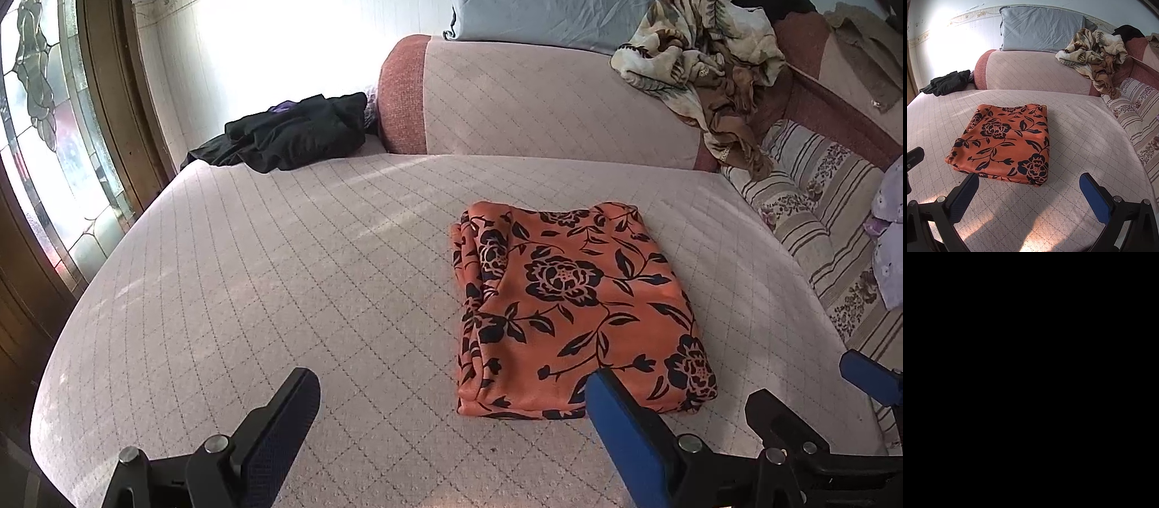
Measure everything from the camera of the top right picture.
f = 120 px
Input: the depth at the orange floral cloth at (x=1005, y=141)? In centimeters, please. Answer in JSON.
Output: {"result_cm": 27.7}
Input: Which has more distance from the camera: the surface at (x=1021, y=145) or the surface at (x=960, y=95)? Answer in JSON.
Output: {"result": "surface at (x=960, y=95)"}
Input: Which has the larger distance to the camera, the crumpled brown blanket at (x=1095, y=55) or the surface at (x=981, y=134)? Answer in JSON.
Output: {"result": "crumpled brown blanket at (x=1095, y=55)"}
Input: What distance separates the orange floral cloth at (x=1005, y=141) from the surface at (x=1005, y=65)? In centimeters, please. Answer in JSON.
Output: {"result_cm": 53.6}
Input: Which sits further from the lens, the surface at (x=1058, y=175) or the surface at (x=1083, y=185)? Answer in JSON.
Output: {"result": "surface at (x=1058, y=175)"}
